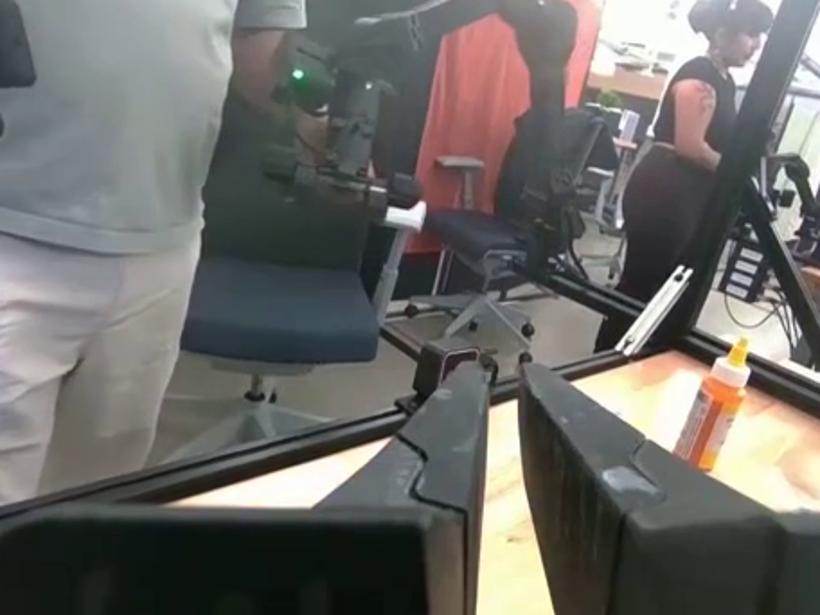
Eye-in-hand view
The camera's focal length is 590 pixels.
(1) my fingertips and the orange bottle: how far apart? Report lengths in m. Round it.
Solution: 0.39
